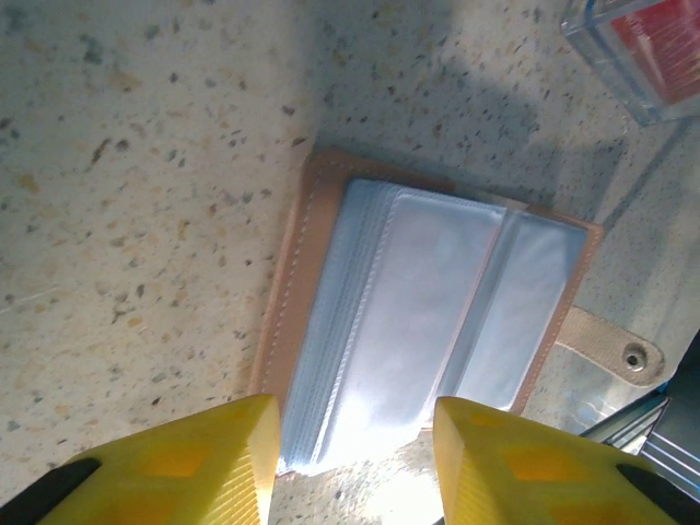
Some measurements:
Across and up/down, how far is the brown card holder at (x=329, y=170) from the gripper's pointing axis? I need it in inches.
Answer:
left 0.3 in, up 1.8 in
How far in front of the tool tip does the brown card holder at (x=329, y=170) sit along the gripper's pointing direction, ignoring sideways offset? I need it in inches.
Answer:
approx. 1.5 in
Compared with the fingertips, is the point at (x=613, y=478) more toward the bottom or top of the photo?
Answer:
bottom
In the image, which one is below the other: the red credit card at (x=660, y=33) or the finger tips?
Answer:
the finger tips
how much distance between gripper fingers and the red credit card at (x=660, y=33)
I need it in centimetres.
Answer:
approx. 17.6 cm
